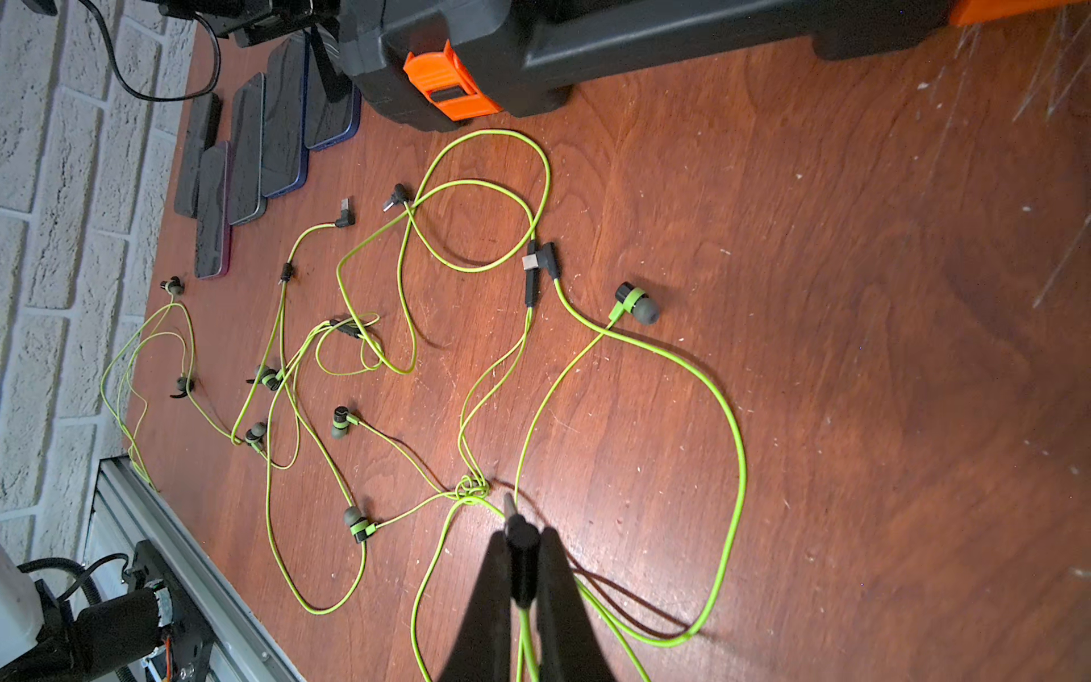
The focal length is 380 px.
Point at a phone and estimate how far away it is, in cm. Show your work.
Position in the image: (248, 105)
Edges: (246, 83), (246, 222)
Size in pixels = 222 - 83 = 139 px
Actual size ~ 14.8 cm
Distance = focal length * actual size / size in pixels = 380 * 14.8 / 139 = 40.5 cm
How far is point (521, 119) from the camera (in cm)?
23.7
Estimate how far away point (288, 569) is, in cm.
32.0
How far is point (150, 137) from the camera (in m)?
0.55
